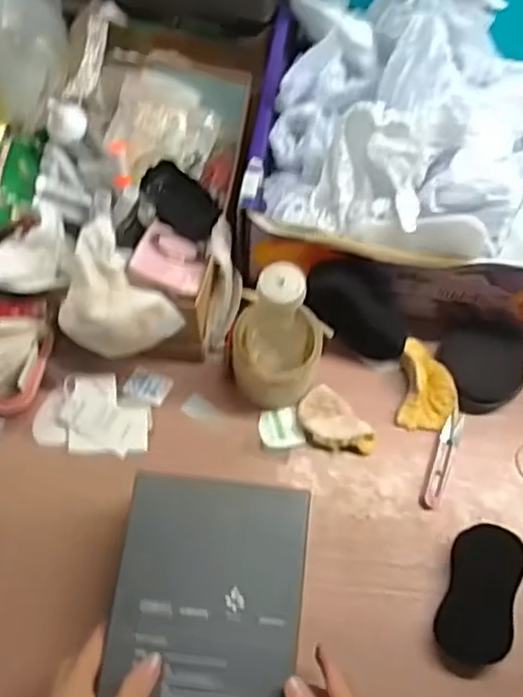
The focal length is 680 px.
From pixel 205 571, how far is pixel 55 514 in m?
0.193

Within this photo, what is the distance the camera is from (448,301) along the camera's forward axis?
704mm

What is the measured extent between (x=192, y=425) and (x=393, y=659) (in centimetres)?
29.6

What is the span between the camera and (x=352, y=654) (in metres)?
0.594

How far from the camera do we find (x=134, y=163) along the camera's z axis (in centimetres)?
77.9

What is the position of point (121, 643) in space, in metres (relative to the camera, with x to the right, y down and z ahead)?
(-0.111, 0.234, 0.519)

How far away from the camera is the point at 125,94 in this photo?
77.0 centimetres

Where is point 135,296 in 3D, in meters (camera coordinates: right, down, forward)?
(-0.114, -0.045, 0.619)

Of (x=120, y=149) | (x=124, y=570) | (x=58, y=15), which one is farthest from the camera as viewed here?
(x=58, y=15)

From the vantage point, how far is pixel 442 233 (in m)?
0.620

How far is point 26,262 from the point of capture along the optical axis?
0.619 meters

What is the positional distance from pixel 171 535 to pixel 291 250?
29.5 cm

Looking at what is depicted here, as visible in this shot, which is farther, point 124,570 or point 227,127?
point 227,127

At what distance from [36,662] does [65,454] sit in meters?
0.197

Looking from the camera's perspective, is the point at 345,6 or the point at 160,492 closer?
the point at 160,492

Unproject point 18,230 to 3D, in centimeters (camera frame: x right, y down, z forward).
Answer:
(-22.1, -10.5, 62.4)

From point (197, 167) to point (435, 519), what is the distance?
0.466 m

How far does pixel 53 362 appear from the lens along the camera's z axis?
697 millimetres

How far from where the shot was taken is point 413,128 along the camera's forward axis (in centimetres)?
60.5

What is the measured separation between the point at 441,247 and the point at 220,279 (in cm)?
21.1

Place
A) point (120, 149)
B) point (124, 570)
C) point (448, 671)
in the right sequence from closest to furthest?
point (124, 570)
point (448, 671)
point (120, 149)

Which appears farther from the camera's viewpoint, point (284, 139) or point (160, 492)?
point (284, 139)

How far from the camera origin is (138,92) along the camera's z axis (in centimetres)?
76.9
